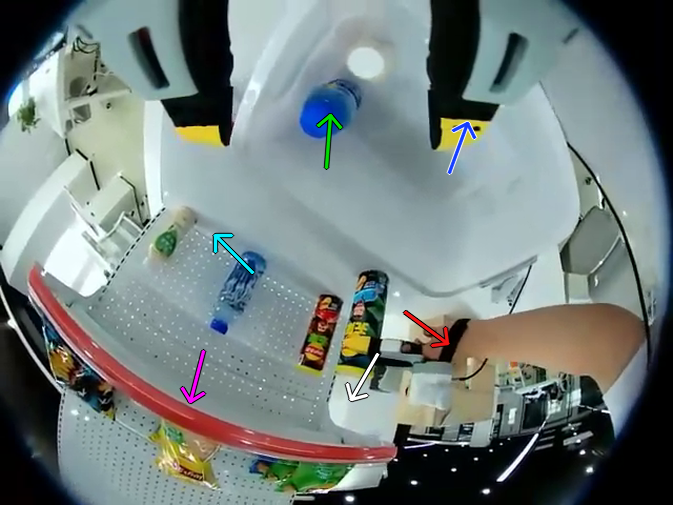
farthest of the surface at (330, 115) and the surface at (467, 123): The surface at (330, 115).
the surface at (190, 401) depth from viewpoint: 19.8 cm.
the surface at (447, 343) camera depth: 28.3 cm.
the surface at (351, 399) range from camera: 243.2 cm.
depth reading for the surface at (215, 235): 52.2 cm.
